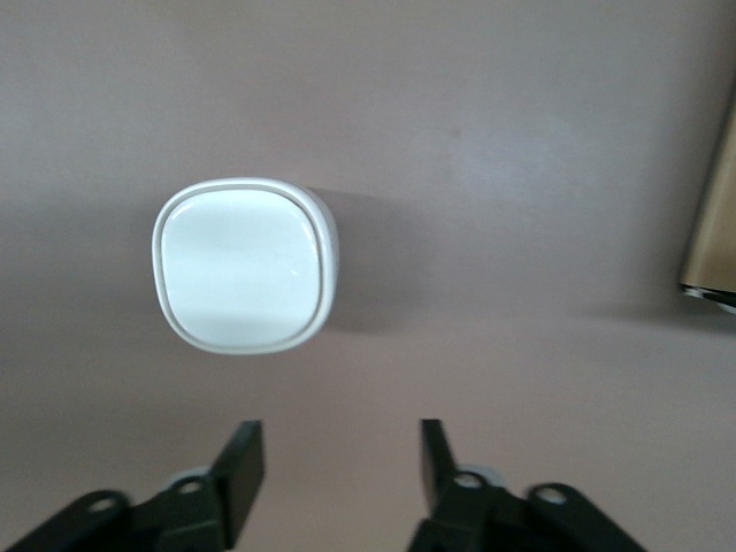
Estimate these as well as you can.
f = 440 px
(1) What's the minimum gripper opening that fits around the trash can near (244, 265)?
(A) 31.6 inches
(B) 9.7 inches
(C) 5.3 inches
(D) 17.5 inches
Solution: C
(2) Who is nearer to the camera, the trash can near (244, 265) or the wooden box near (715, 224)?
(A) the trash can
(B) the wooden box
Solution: A
